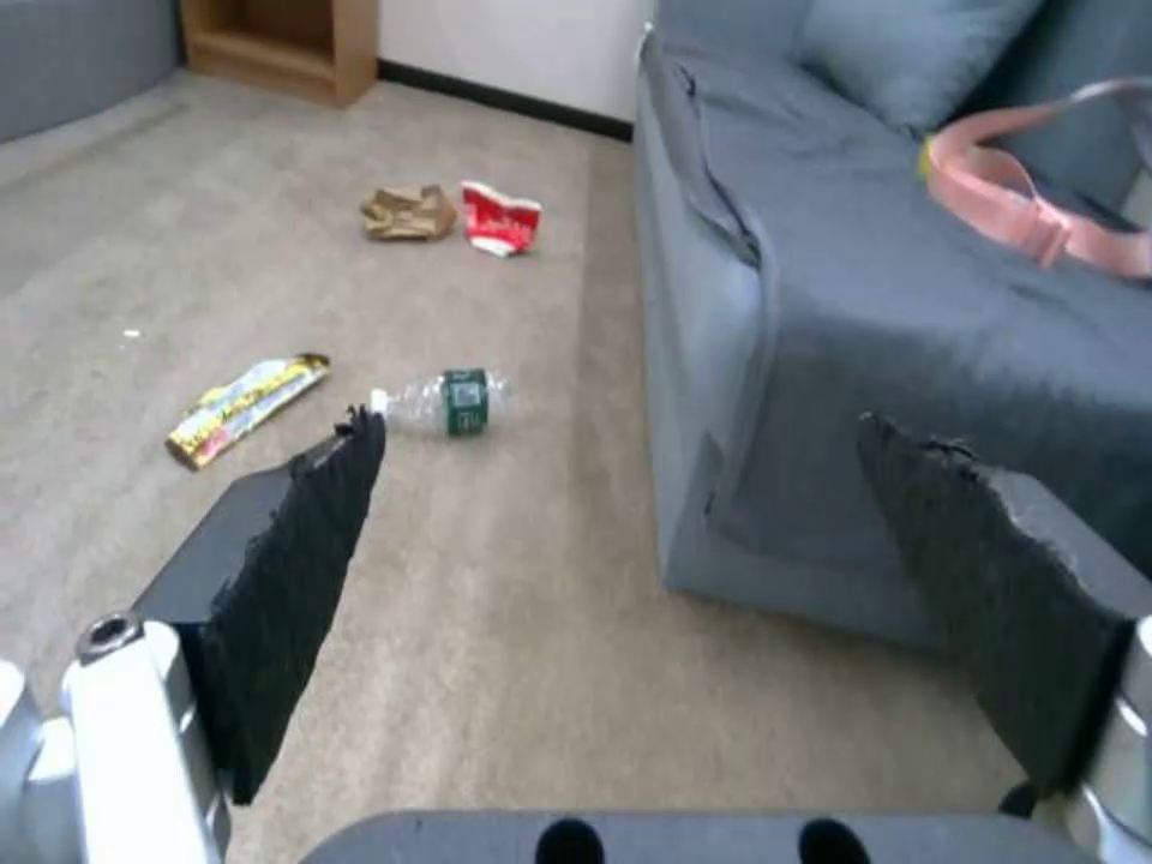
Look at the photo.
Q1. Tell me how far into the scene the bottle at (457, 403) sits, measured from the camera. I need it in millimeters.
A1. 769 millimeters.

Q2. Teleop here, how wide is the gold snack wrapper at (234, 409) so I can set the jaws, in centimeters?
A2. 6.0 centimeters.

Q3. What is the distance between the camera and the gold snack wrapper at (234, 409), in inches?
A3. 28.1 inches.

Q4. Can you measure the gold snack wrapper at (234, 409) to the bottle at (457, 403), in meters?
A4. 0.271 meters.

